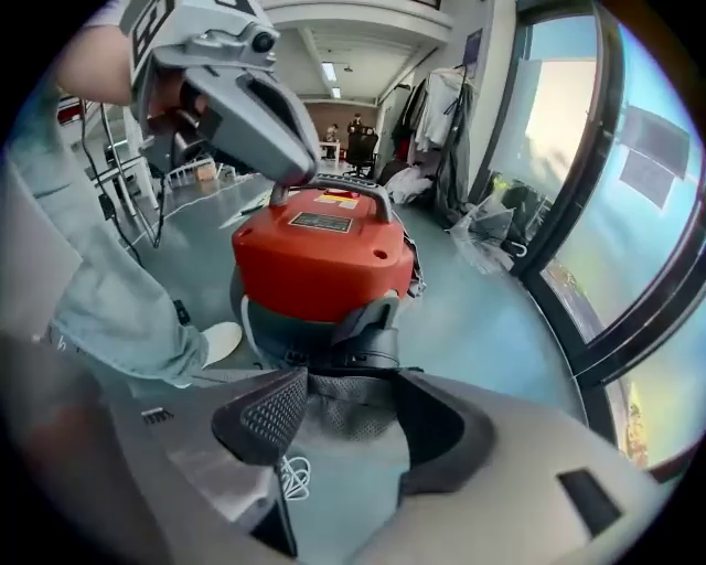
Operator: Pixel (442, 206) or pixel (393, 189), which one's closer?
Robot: Pixel (442, 206).
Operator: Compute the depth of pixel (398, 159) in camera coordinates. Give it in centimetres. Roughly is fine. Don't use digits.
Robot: One hundred fifty-eight centimetres.
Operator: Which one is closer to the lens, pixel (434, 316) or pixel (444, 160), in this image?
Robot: Pixel (434, 316).
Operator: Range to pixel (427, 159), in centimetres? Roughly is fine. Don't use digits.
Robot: One hundred thirty-four centimetres.
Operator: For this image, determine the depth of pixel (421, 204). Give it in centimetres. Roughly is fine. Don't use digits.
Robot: One hundred sixty centimetres.
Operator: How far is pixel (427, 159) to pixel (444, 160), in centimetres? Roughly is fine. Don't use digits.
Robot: Thirty-two centimetres.
